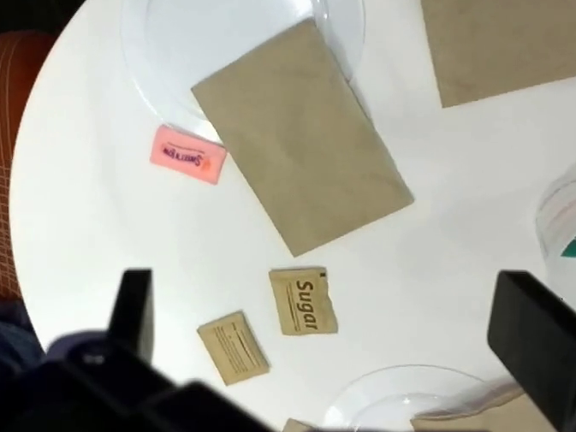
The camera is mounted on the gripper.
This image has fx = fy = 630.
Q1. wondering how long the brown paper at (279, 102) is
A rough figure will do. Write numbers in words.
A1. sixteen centimetres

